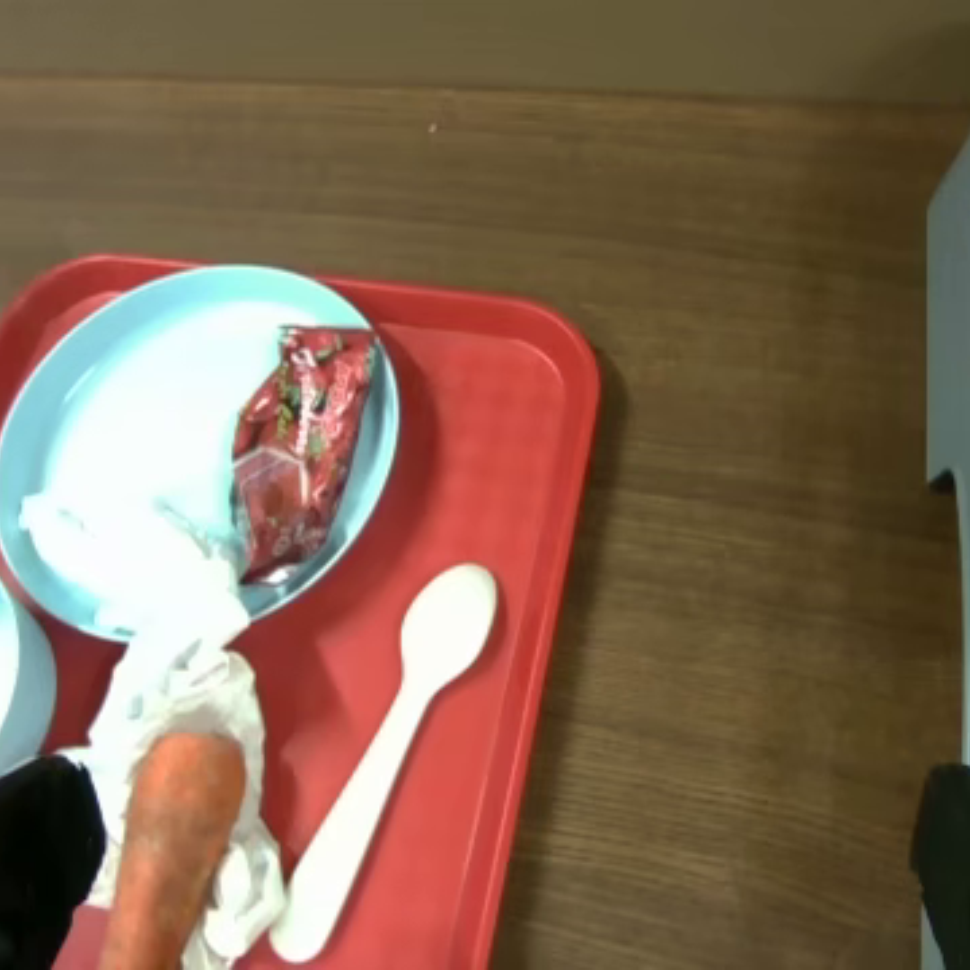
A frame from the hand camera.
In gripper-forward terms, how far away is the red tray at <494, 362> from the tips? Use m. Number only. 0.315
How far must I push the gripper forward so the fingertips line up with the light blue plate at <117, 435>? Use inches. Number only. 12.0
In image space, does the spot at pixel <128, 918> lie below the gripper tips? yes
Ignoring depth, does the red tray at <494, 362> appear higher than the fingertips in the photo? yes
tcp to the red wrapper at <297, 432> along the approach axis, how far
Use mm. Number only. 279
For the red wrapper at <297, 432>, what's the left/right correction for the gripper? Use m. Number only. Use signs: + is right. -0.088
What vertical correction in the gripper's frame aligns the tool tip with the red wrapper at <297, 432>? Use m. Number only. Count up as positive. -0.065
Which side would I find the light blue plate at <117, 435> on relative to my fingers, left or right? left
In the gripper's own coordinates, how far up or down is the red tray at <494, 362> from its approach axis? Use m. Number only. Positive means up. -0.045
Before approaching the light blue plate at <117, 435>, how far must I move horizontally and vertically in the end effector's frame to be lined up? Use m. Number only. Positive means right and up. -0.180, -0.077
